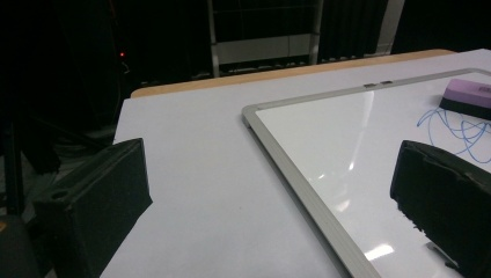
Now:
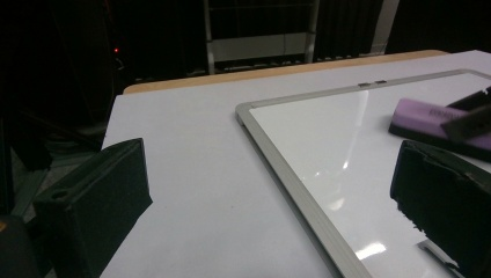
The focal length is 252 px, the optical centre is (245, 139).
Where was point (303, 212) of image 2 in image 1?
[311, 213]
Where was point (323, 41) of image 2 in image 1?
[327, 42]
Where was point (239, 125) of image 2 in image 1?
[245, 127]
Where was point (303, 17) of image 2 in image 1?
[307, 19]
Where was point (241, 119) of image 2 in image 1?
[247, 122]
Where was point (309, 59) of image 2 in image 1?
[314, 60]
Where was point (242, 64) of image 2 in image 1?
[247, 66]
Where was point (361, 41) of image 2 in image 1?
[366, 41]
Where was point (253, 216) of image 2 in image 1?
[261, 216]
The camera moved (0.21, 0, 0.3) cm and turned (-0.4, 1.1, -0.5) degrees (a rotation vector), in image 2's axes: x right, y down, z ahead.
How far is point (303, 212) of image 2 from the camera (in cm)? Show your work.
In image 1: (311, 213)
Lens distortion: small
With the camera's turn undone = (311, 213) rotated by (0.4, -1.1, 0.5) degrees = (305, 211)
Parallax in x = 305 − 303 = 2 px, too small to triangulate
Estimated depth ≈ 19.7 cm
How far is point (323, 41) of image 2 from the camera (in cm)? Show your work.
In image 1: (327, 42)
Lens distortion: small
With the camera's turn undone = (327, 42) rotated by (0.4, -1.1, 0.5) degrees = (323, 41)
Parallax in x = 323 − 323 = 0 px, too small to triangulate
Estimated depth ≈ 215.9 cm
